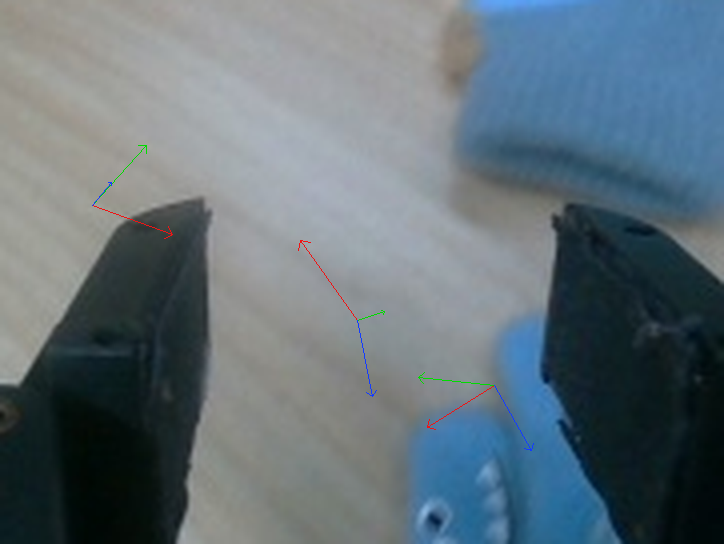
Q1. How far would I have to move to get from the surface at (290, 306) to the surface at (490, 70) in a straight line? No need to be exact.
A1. Approximately 7 cm.

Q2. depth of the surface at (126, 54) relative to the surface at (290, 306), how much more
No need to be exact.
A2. Something like 3 cm.

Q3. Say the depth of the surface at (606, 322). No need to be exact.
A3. Its depth is about 9 cm.

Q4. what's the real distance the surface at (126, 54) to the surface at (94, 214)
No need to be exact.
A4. 5 cm

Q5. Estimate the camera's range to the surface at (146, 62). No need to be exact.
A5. Approximately 22 cm.

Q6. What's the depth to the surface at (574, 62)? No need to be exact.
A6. 19 cm, roughly.

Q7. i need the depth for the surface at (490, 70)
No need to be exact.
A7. About 20 cm from the camera.

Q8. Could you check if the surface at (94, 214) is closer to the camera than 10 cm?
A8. nope

